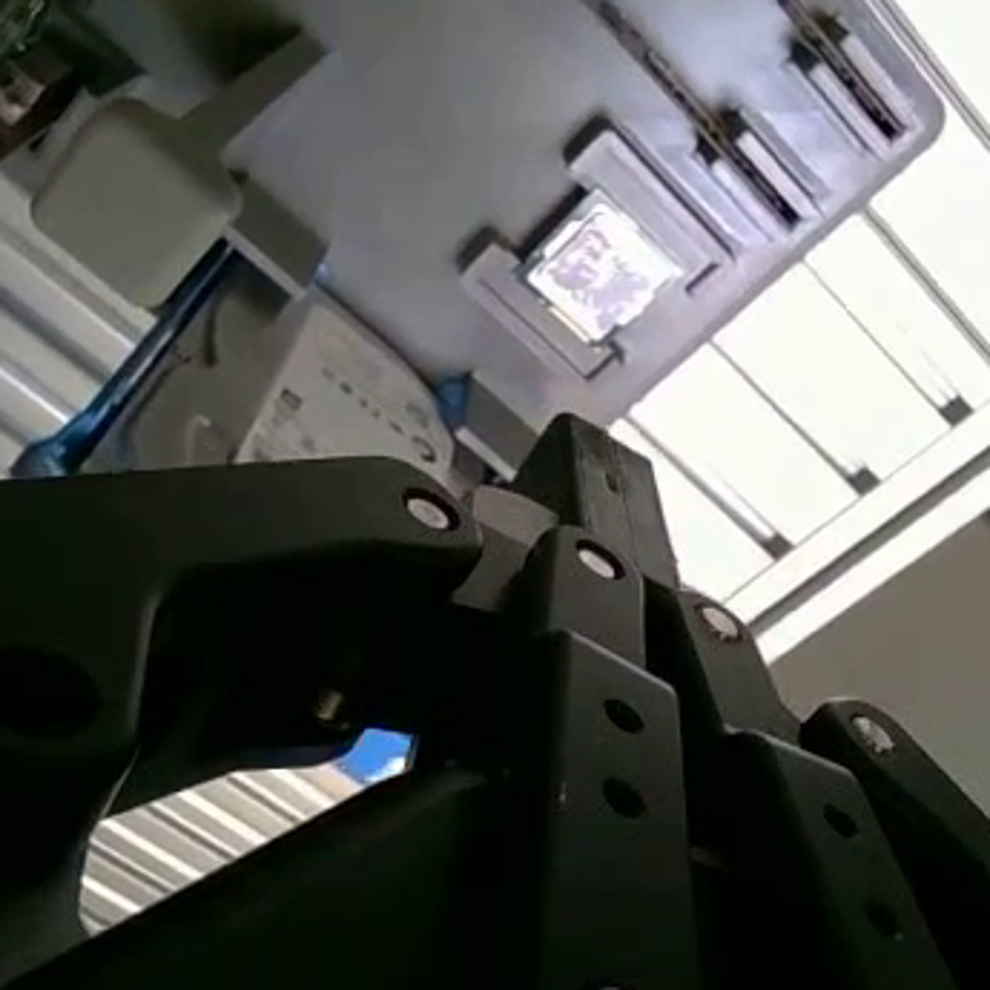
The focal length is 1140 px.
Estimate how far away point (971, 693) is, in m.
1.401
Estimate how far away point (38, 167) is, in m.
0.345
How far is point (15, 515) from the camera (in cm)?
8.4
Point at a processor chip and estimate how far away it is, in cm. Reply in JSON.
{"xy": [601, 271], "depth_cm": 34.3}
